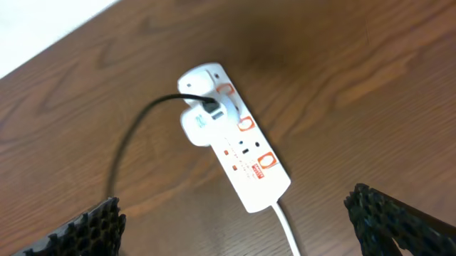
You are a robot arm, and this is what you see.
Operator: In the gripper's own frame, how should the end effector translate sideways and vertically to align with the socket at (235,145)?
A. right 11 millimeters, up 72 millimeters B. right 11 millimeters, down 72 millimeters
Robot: B. right 11 millimeters, down 72 millimeters
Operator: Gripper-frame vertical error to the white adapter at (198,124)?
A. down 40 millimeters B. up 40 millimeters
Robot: A. down 40 millimeters
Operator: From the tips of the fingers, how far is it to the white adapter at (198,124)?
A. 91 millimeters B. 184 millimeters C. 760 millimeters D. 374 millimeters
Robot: B. 184 millimeters
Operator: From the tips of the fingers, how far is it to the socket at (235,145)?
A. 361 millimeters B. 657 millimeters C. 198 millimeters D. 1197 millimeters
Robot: C. 198 millimeters
